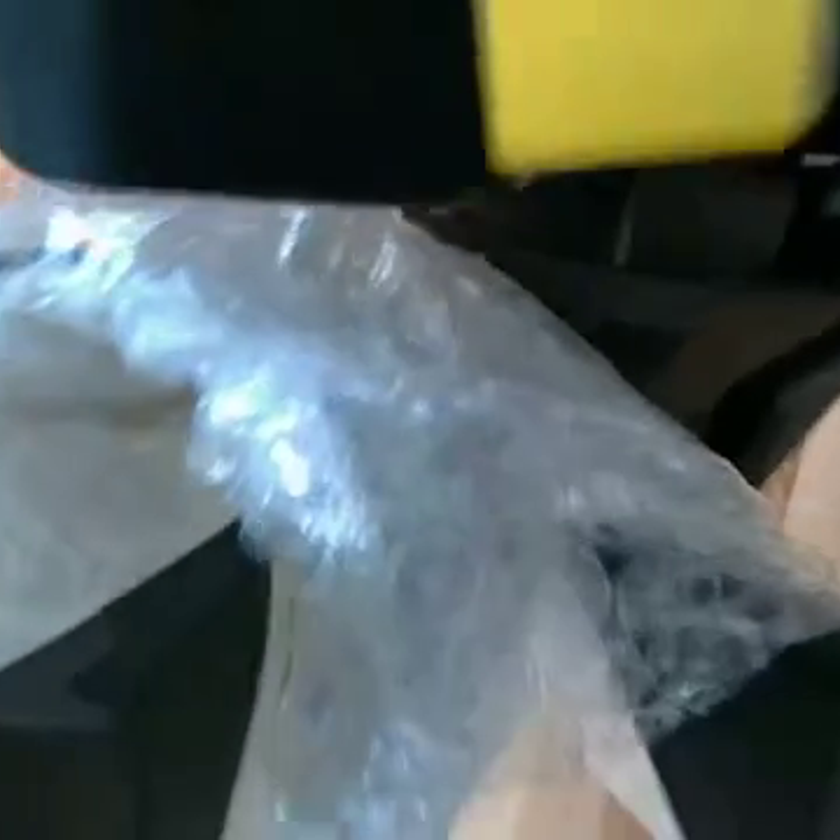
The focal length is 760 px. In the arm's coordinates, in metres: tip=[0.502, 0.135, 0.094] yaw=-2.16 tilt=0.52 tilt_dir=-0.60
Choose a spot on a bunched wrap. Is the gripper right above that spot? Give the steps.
Bunched wrap: at (397, 467)
Where the gripper would land: (441, 553)
Error right in the picture ≈ -0.007 m
Error up in the picture ≈ 0.011 m
Picture right, in the arm's axes = (cos(yaw), sin(yaw)) = (cos(-2.16), sin(-2.16)) = (-0.556, -0.831)
Picture up, in the arm's axes = (-sin(yaw), cos(yaw)) = (0.831, -0.556)
Move = error right × picture right + error up × picture up = -0.007 × (-0.556, -0.831) + 0.011 × (0.831, -0.556) = (0.013, 0.000) m
New position = tip + move = (0.502, 0.135) + (0.013, 0.000) = (0.515, 0.135) m
Distance to move = √(0.013² + 0.000²) = 0.013 m
Lined up (within 0.02 m)? 0.013 < 0.02, so yes
